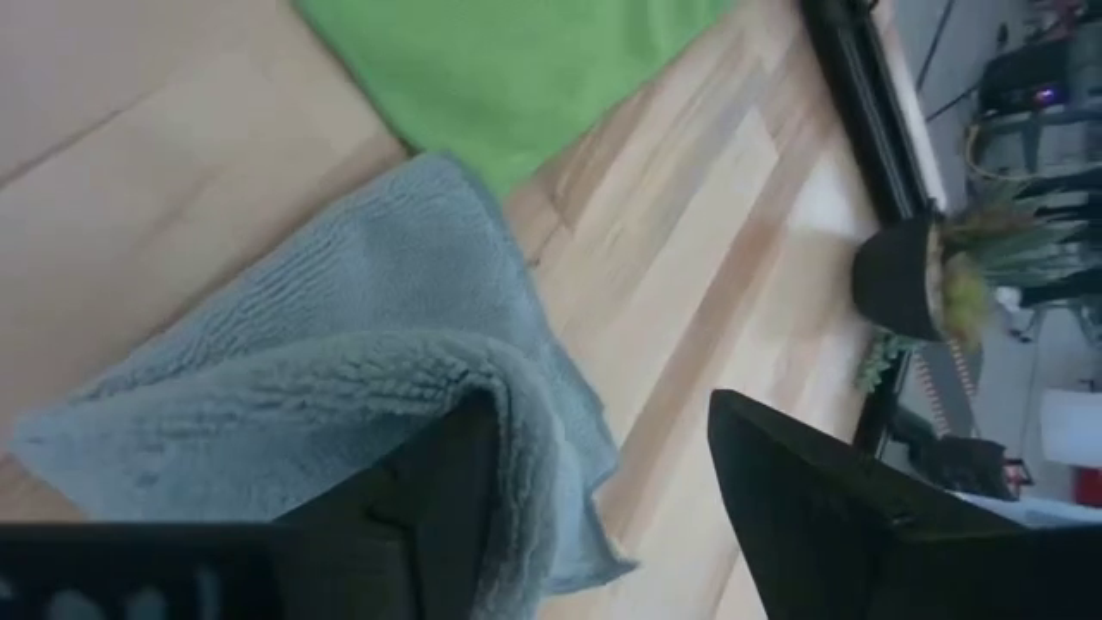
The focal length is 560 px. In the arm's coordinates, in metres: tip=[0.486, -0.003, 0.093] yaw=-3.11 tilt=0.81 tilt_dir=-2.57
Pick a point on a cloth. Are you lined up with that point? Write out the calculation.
Cloth: at (381, 319)
Where the gripper would land if lowered vertically: (373, 371)
Offset right in the image: about -0.004 m
Offset up in the image: about 0.017 m
Image right, in the arm's axes = (cos(yaw), sin(yaw)) = (cos(-3.11), sin(-3.11)) = (-1.000, -0.032)
Image up, in the arm's axes = (-sin(yaw), cos(yaw)) = (0.032, -1.000)
Move = offset right * image right + offset up * image up = -0.004 * (-1.000, -0.032) + 0.017 * (0.032, -1.000) = (0.005, -0.017) m
Target = tip + move = (0.486, -0.003) + (0.005, -0.017) = (0.491, -0.020) m
Distance to move = sqrt(0.005^2 + (-0.017)^2) = 0.018 m
Lined up (within 0.02 m)? 0.018 < 0.02, so yes
